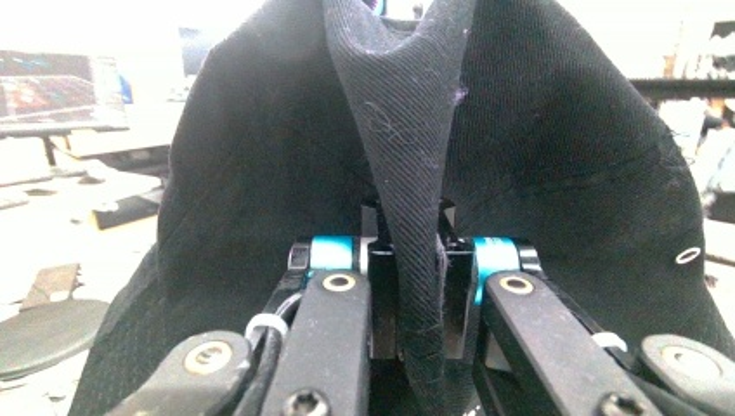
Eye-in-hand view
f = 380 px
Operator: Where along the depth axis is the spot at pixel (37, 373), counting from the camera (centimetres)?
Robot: 79.2 centimetres
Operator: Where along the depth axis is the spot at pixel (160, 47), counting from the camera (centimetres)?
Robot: 272.2 centimetres
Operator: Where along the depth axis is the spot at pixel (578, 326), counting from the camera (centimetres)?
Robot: 6.2 centimetres
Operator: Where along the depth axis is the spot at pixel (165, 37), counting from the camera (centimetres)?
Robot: 274.2 centimetres
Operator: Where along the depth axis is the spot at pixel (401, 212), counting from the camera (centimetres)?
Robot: 8.5 centimetres
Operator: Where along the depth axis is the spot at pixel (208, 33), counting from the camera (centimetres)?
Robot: 297.3 centimetres
